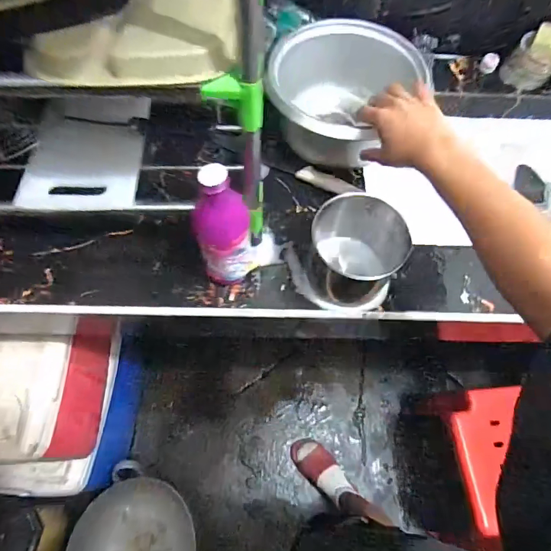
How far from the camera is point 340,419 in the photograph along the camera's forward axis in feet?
4.505

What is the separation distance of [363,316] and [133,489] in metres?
1.009

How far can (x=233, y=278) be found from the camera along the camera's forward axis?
1.793ft

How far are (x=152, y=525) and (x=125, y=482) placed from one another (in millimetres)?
166

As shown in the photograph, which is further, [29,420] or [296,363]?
[296,363]

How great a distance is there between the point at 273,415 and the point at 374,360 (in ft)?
1.362

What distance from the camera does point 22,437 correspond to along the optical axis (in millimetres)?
702

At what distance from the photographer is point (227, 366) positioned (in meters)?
1.440

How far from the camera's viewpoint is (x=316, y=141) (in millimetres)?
656

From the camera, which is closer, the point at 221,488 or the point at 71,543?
the point at 71,543

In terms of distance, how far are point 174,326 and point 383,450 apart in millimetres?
849

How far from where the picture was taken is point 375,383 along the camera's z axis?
4.661ft

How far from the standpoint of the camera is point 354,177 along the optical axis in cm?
66.6

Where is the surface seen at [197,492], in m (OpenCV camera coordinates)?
(-0.257, 0.714, 1.294)

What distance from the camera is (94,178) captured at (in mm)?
540

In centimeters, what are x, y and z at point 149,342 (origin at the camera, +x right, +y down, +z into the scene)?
(-44.2, 23.3, 138.0)

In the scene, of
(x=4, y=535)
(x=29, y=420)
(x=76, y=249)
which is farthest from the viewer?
(x=4, y=535)

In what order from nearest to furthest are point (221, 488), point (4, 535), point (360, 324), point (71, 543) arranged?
point (4, 535), point (71, 543), point (221, 488), point (360, 324)

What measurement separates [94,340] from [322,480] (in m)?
0.818

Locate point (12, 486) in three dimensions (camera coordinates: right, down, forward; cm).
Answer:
(-62.6, 50.1, 93.6)

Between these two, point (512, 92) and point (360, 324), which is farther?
point (360, 324)

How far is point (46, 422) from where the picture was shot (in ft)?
2.430

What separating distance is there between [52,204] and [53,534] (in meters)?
1.021
